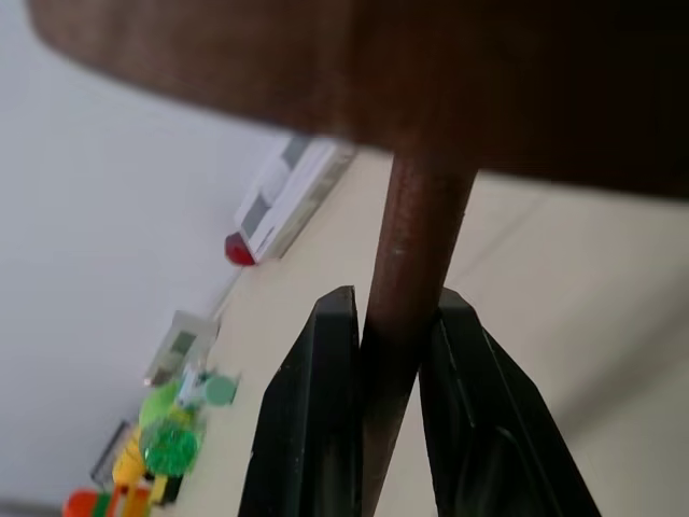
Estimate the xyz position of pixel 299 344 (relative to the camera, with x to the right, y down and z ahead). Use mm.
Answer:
(-7, 15, 73)

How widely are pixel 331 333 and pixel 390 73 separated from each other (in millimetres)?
43

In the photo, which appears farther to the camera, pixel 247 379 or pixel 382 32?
pixel 247 379

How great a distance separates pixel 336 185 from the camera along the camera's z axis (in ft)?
1.553

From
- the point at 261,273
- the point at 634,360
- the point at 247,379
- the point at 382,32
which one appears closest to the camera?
the point at 382,32

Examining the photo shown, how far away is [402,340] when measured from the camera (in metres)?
0.075

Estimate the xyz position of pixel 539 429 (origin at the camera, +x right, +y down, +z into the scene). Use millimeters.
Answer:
(28, 24, 60)

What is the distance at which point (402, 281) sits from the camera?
0.229ft

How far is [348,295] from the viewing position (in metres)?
0.086

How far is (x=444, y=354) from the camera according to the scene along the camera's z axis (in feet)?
0.229

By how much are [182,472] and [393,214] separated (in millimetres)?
551

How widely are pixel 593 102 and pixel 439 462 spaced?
0.057 metres

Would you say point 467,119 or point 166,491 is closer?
point 467,119

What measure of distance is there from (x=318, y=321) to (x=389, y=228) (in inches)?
0.84

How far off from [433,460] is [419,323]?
2.4cm

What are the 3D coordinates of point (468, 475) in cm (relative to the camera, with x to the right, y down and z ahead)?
(1.9, 3.2, 6.3)

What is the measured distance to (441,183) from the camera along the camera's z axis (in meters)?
0.061

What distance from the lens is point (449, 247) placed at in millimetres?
68

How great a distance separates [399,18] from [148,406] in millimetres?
735

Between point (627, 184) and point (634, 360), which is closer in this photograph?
point (627, 184)

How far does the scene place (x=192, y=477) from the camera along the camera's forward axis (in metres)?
0.496

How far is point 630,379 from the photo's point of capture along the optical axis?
125mm

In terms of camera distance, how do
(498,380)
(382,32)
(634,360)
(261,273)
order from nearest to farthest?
(382,32)
(498,380)
(634,360)
(261,273)
